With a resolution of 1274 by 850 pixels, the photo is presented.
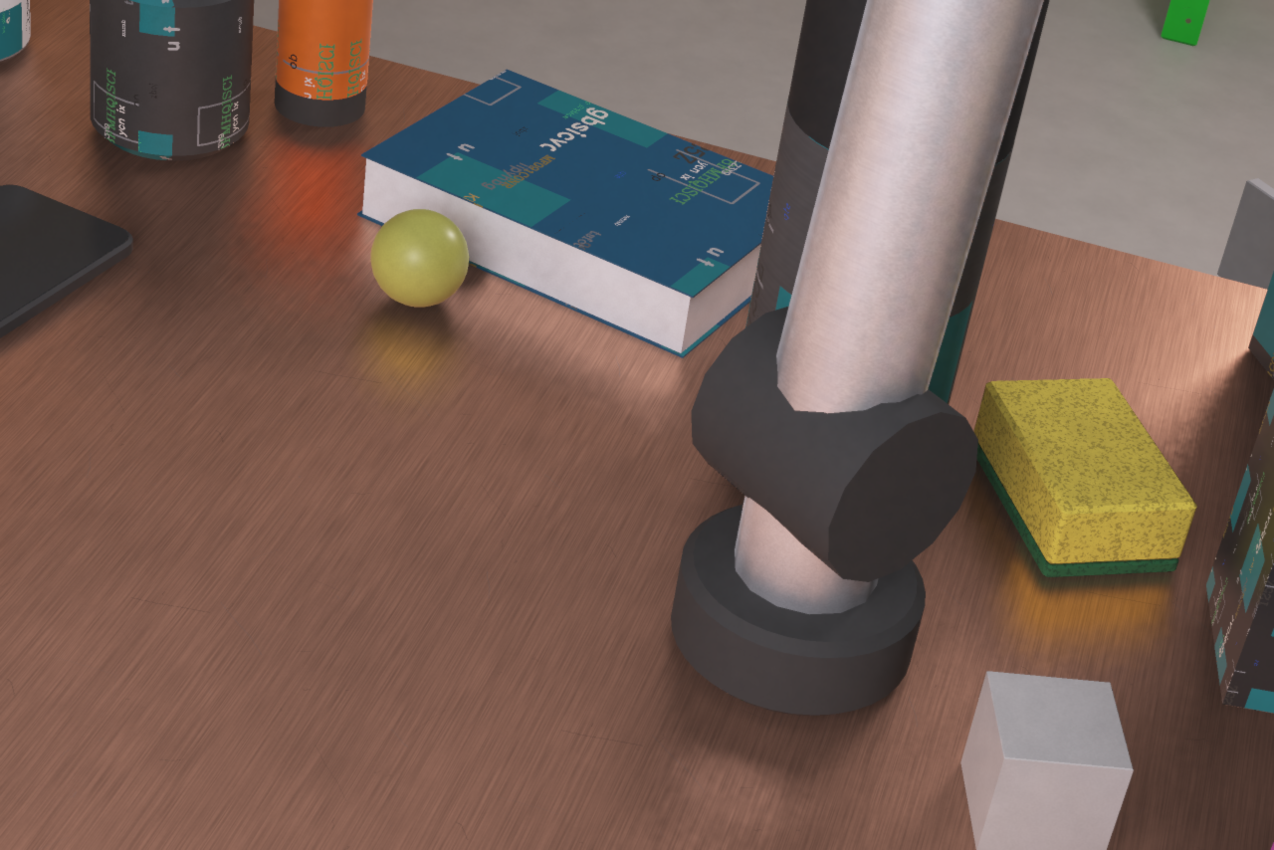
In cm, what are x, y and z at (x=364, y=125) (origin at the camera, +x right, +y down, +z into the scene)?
(-13.5, -14.8, 116.6)

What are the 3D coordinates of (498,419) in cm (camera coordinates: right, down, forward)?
(-5.8, -0.2, 97.4)

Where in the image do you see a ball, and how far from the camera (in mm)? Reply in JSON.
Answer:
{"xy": [419, 258], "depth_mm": 1008}

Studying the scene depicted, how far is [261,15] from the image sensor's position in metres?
2.621

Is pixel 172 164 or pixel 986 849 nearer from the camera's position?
pixel 986 849

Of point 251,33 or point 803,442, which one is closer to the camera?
point 803,442

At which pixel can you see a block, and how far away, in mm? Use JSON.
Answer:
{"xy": [1045, 763], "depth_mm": 779}

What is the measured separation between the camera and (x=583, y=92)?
8.432ft

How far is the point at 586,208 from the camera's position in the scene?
3.485 feet

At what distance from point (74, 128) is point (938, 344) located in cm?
51.0

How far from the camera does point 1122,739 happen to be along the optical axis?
2.601ft

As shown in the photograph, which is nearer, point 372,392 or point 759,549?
point 759,549

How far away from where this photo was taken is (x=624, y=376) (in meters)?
1.013

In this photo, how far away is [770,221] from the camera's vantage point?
91.9 centimetres

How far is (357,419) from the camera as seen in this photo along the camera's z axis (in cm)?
96.2

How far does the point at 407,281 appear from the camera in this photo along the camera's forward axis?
1012 millimetres

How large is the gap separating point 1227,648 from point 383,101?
0.525 metres

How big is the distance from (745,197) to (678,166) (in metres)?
0.038

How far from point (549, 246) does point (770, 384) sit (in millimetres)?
257
